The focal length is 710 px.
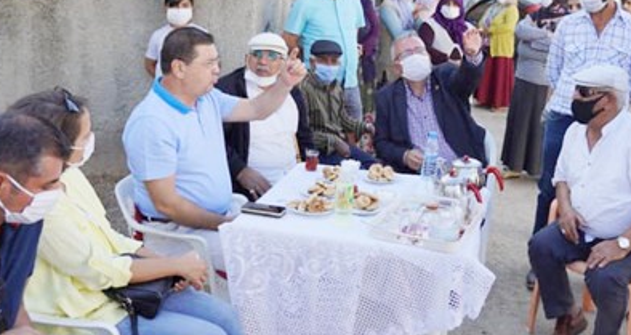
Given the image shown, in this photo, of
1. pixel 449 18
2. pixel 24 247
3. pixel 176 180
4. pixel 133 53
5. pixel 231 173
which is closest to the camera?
pixel 24 247

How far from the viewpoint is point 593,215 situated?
342 cm

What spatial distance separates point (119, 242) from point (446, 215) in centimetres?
126

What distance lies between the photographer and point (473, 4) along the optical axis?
1121cm

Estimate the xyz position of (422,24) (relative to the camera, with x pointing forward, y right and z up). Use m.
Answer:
(7.41, 1.12, 1.50)

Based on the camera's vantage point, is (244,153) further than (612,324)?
Yes

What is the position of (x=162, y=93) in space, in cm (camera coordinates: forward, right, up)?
(320, -67, 33)

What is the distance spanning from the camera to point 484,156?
423 cm

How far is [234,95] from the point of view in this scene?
4219mm

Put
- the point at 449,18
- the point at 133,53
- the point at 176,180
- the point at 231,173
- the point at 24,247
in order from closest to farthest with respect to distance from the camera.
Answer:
the point at 24,247 → the point at 176,180 → the point at 231,173 → the point at 133,53 → the point at 449,18

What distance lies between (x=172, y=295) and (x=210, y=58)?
1.07 meters

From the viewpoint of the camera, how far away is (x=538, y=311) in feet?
13.2

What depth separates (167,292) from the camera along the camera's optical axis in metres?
2.62

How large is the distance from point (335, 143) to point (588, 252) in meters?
1.73

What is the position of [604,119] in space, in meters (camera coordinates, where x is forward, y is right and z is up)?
(3.36, 1.40, 0.23)

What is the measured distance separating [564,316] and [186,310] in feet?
6.52

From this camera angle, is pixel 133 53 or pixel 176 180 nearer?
pixel 176 180

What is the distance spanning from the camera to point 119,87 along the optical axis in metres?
5.62

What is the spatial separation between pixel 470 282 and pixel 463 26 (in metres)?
5.31

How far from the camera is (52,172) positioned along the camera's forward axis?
1.84m

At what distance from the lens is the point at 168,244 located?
3278mm

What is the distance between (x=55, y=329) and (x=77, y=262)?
0.23 m

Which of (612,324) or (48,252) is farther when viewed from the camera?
(612,324)
